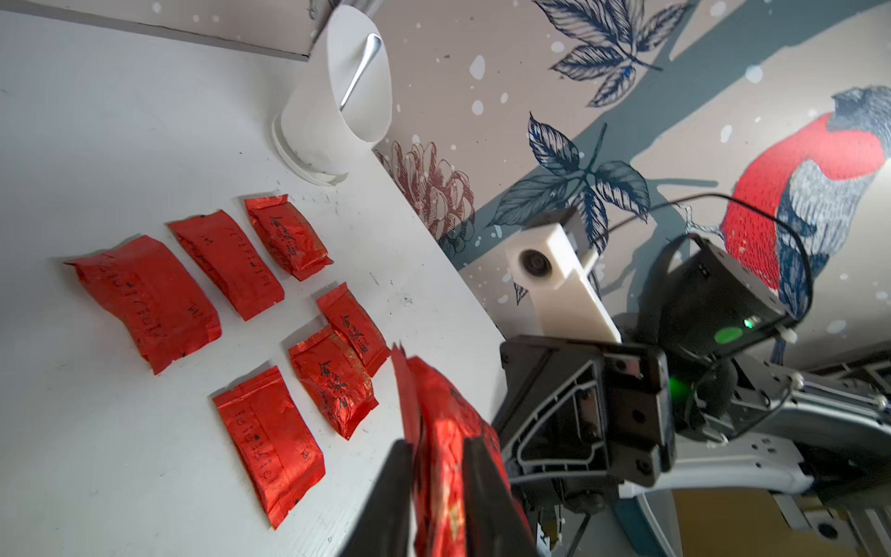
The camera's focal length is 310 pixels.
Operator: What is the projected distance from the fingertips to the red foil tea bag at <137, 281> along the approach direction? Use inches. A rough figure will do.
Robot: roughly 6 in
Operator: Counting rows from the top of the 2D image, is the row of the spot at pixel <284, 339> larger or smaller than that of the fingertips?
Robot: smaller
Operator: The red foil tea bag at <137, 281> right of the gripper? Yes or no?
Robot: no
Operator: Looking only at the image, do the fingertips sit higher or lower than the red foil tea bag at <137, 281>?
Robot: lower
